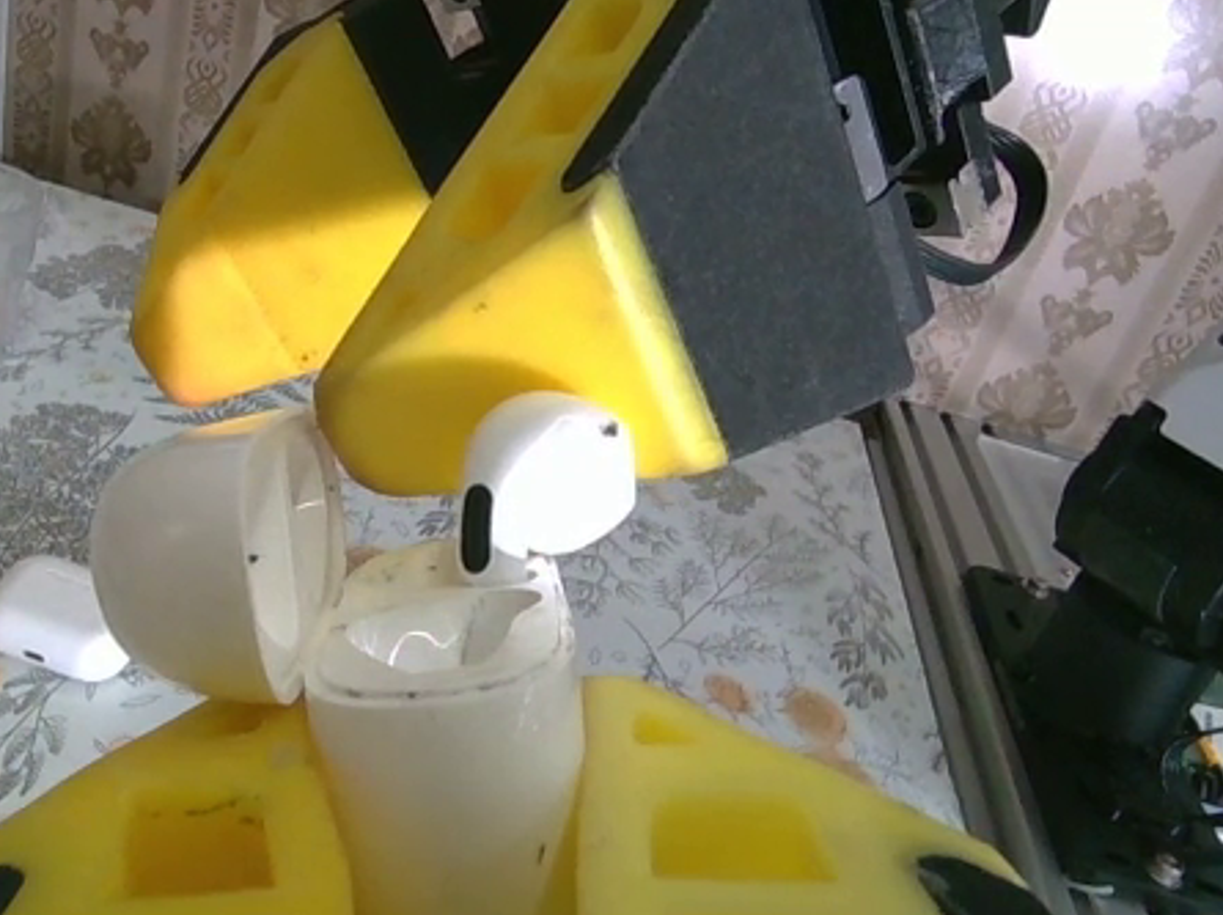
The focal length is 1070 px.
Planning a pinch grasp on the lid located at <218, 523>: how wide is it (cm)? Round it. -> It's about 2cm across.
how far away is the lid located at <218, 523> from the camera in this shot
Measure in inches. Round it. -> Close to 3in.
